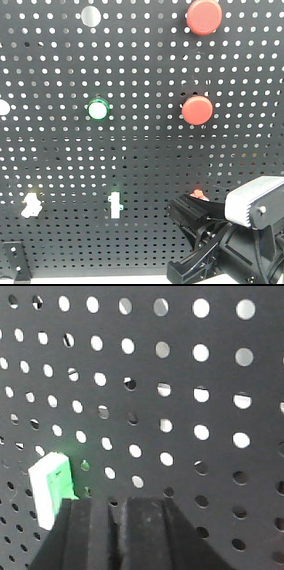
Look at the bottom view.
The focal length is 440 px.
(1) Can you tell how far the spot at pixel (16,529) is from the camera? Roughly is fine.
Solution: 27cm
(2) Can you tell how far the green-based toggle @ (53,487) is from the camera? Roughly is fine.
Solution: 21cm
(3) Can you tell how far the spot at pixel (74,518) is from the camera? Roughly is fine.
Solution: 10cm
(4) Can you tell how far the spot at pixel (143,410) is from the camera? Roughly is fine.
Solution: 18cm
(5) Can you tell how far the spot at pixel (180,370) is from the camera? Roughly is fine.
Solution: 16cm
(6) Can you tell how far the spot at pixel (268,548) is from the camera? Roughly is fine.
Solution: 18cm
